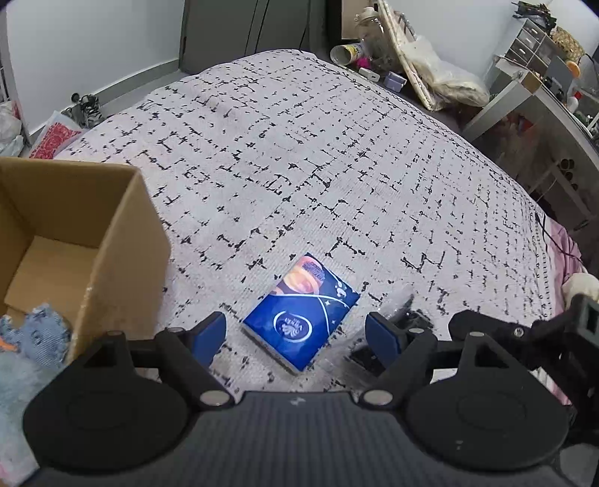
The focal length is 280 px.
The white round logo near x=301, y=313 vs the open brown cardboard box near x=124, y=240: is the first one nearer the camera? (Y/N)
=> N.
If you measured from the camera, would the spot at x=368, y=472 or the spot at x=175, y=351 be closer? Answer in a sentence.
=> The spot at x=368, y=472 is nearer the lens.
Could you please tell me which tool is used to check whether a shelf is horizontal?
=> A spirit level
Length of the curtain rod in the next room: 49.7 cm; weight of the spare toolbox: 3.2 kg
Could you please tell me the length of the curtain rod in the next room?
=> The curtain rod in the next room is 49.7 cm long.
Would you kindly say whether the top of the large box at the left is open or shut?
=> The top of the box is open.
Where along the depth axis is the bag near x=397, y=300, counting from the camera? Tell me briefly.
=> 0.195 metres from the camera.
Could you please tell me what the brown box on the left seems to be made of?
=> It seems to be made of cardboard.
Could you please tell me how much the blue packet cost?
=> Can't tell from the photo.
